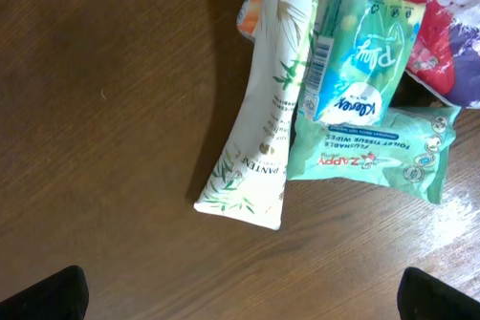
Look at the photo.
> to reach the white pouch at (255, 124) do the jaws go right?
yes
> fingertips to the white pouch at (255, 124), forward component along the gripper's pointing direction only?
approx. 0.148 m
